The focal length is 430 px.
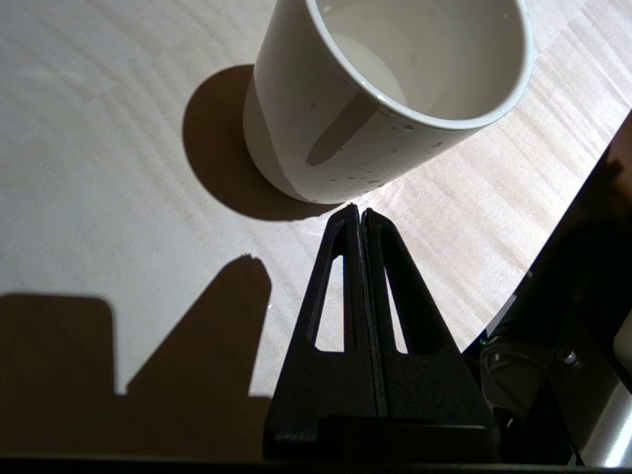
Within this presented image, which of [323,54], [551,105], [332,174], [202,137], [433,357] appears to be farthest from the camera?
[551,105]

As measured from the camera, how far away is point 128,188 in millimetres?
185

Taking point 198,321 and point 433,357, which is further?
point 198,321

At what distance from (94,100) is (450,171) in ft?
0.601

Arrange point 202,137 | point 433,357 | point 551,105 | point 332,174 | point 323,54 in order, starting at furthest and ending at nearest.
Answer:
point 551,105 > point 202,137 > point 332,174 > point 323,54 > point 433,357

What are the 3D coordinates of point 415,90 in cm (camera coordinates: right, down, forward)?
(4.1, -6.1, 17.8)

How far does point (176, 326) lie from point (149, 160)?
0.074 meters

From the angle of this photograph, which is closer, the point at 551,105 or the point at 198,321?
the point at 198,321

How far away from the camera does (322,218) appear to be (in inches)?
8.29

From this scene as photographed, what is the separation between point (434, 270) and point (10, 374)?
19.1 centimetres

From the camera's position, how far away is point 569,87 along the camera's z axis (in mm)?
287

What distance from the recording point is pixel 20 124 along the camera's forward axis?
0.584 ft

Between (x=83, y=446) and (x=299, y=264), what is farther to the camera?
(x=299, y=264)

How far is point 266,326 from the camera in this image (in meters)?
0.191

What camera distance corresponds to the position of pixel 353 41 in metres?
0.185

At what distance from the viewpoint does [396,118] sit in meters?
0.111

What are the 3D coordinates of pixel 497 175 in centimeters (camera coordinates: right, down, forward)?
(10.8, -3.6, 25.3)

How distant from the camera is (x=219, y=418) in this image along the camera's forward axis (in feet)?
0.583

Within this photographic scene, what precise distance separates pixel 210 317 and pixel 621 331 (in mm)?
250

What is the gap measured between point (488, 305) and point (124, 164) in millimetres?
196

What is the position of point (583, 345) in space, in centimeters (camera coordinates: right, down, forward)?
(17.5, 7.1, 27.5)

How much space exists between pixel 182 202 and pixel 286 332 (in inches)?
2.94

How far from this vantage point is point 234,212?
197mm
